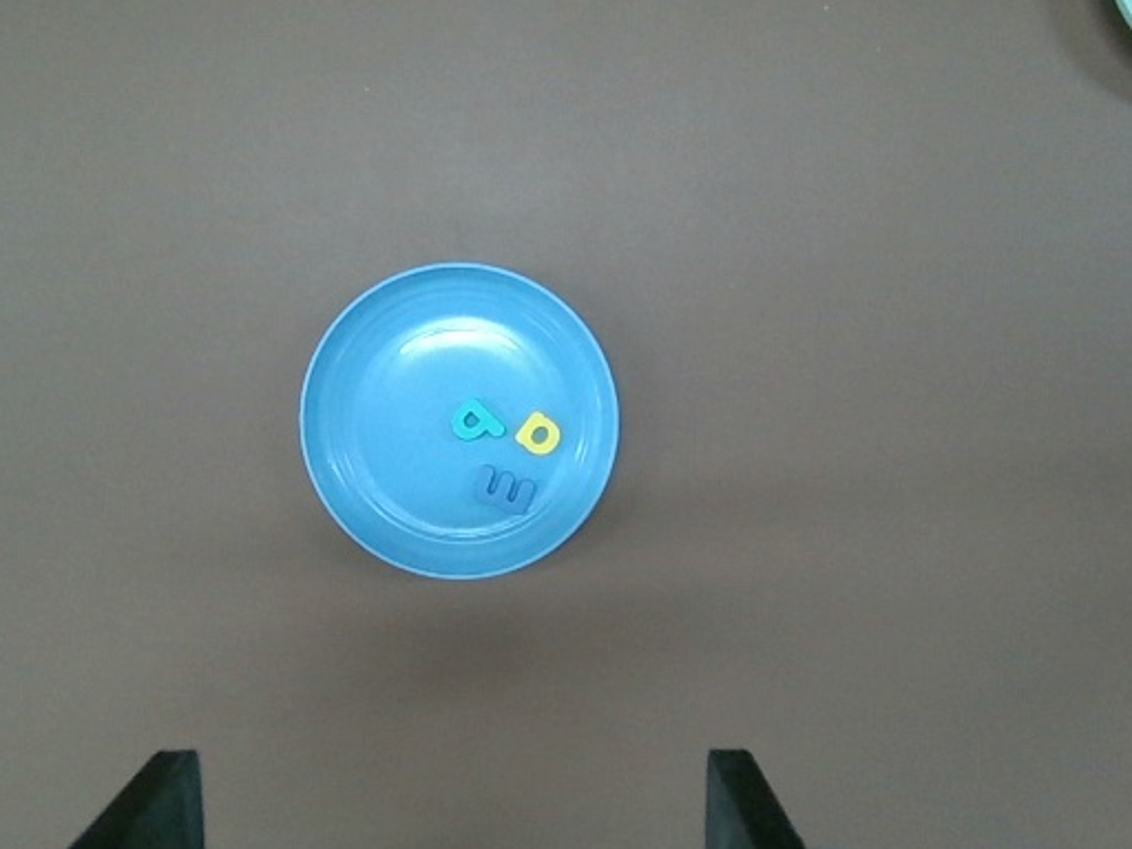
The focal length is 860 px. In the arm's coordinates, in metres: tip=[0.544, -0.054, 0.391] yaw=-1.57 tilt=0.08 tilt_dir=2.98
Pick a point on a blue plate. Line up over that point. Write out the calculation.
Blue plate: at (463, 423)
Spot straight below the gripper: (503, 441)
Error right in the picture ≈ -0.025 m
Error up in the picture ≈ 0.013 m
Picture right, in the arm's axes = (cos(yaw), sin(yaw)) = (cos(-1.57), sin(-1.57)) = (0.001, -1.000)
Picture up, in the arm's axes = (-sin(yaw), cos(yaw)) = (1.000, 0.001)
Move = error right · picture right + error up · picture up = -0.025 · (0.001, -1.000) + 0.013 · (1.000, 0.001) = (0.013, 0.025) m
Target = tip + move = (0.544, -0.054) + (0.013, 0.025) = (0.557, -0.029) m
Distance to move = √(0.013² + 0.025²) = 0.028 m
Lined up to begin with (within 0.02 m)? 0.028 ≥ 0.02, so no
